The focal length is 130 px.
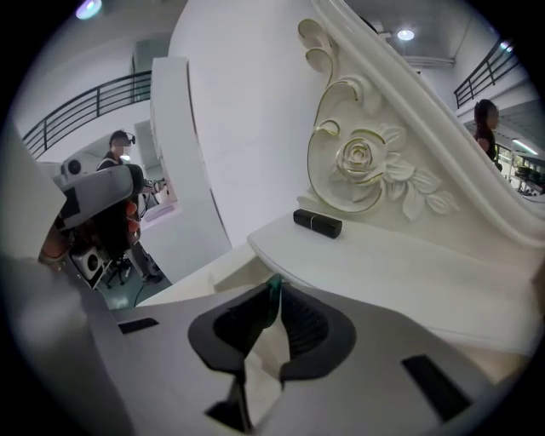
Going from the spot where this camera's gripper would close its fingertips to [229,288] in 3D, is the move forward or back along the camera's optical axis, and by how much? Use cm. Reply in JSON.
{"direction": "forward", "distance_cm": 5.8}

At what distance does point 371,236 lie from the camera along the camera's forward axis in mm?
153

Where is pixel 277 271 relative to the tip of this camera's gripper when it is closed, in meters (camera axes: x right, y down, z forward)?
(0.012, 0.008, 0.033)

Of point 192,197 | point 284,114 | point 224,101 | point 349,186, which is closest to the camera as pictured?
point 349,186

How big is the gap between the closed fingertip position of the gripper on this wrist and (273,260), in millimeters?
44

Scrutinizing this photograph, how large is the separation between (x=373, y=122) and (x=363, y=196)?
0.331ft

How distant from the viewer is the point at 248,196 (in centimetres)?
53.5

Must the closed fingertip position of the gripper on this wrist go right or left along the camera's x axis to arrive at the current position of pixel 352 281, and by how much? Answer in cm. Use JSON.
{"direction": "right", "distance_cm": 8.3}

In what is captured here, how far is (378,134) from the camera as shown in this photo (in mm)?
114

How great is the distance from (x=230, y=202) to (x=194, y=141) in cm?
53.7

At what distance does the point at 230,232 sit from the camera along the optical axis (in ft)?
3.170

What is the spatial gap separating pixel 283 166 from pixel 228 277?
0.945ft

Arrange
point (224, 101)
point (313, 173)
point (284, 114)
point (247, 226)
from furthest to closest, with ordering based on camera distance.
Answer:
point (247, 226) > point (224, 101) > point (284, 114) > point (313, 173)

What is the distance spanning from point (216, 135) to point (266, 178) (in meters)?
0.395

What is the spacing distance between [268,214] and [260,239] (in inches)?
11.22

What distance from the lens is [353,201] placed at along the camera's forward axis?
177mm

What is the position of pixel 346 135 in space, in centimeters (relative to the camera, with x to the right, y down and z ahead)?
(10.0, -11.2, 14.4)

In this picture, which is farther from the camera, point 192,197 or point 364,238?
point 192,197

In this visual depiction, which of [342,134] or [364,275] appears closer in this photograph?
[364,275]

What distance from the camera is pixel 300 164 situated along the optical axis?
0.289 m

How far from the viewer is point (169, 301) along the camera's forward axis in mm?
199

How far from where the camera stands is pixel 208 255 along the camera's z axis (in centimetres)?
100.7

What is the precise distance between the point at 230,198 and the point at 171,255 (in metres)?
0.702

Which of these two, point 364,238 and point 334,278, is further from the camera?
point 364,238

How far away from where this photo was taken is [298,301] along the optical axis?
7.6 centimetres

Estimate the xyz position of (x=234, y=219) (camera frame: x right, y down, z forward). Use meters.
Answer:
(-0.236, 0.009, 0.771)

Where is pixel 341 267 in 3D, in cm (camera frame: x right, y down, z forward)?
(7.2, 5.3, 12.1)
